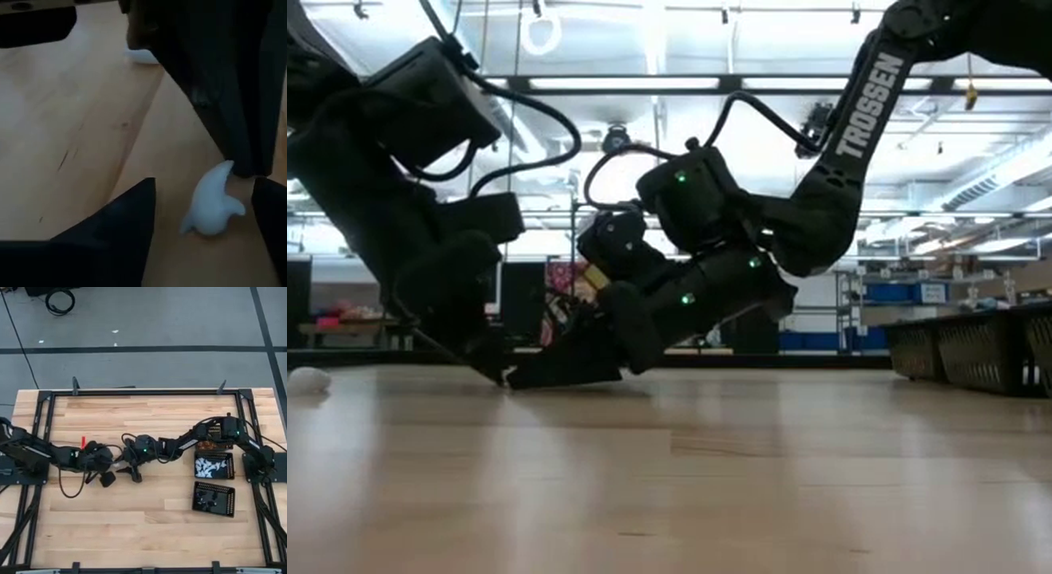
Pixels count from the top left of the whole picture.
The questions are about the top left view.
Prompt: Could you estimate how far the small white ghost near x=211, y=208 is from the camera?
Response: approximately 9.0cm

